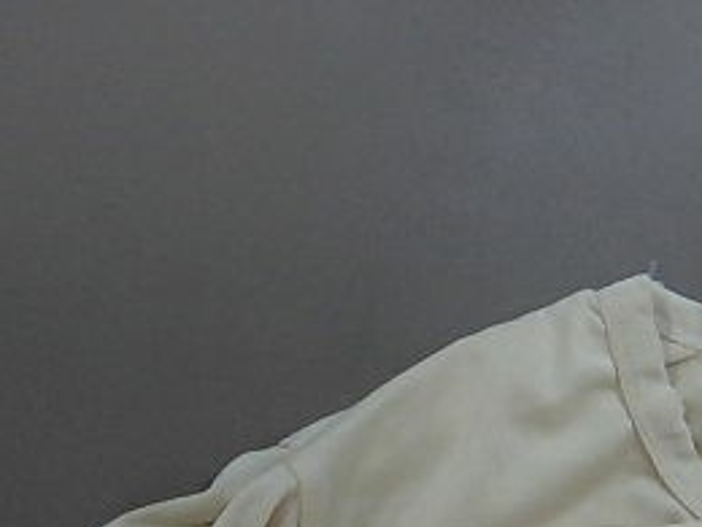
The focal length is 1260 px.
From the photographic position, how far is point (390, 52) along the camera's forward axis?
1.322 ft

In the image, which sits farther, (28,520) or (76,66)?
(76,66)

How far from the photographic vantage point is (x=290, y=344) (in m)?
0.372

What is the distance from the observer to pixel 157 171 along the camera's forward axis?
37.2 centimetres

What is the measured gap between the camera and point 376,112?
0.397 m

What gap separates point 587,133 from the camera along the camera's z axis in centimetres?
41.8

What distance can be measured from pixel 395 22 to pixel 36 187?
12.6 cm

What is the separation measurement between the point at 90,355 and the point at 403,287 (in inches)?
3.76

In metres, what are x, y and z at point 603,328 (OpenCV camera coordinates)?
(0.080, 0.021, 0.395)

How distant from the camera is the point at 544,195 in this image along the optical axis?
1.337 ft

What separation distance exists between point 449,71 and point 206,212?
9.5 centimetres

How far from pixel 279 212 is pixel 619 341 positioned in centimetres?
11.5

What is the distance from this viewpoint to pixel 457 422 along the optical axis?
0.375 m

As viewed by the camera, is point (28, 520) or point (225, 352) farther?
point (225, 352)

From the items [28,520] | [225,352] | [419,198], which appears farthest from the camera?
[419,198]

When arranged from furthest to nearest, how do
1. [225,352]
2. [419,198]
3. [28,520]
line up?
[419,198] → [225,352] → [28,520]

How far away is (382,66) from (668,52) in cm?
10.8

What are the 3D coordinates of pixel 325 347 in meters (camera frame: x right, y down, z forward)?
(-0.007, 0.025, 0.375)

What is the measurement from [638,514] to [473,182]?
0.379 feet

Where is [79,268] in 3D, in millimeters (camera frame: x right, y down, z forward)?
(-76, 1, 359)

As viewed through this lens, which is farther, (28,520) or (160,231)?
(160,231)

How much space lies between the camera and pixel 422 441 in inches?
14.61

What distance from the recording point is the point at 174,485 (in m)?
0.354
